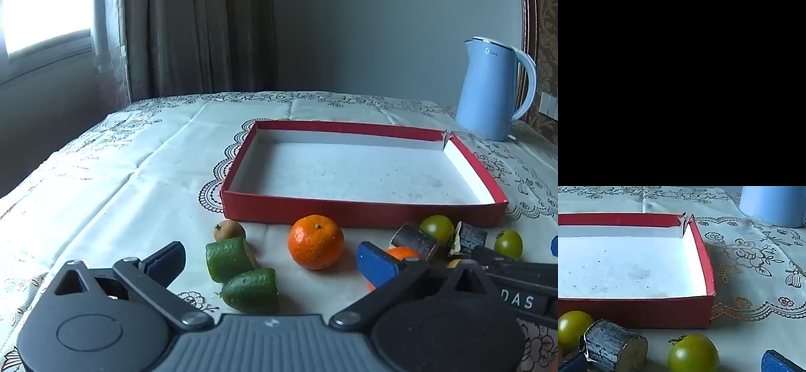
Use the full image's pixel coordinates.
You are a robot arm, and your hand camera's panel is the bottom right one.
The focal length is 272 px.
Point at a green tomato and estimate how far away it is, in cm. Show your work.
Location: (694, 359)
Opposite edges: (667, 359), (719, 359)
Size in the image = 719 - 667 = 52 px
Physical size ≈ 3.5 cm
Distance from the camera = focal length * physical size / size in the image = 272 * 3.5 / 52 = 18.3 cm
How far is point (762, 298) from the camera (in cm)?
28.4
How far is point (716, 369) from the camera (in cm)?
17.8
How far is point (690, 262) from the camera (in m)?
0.323
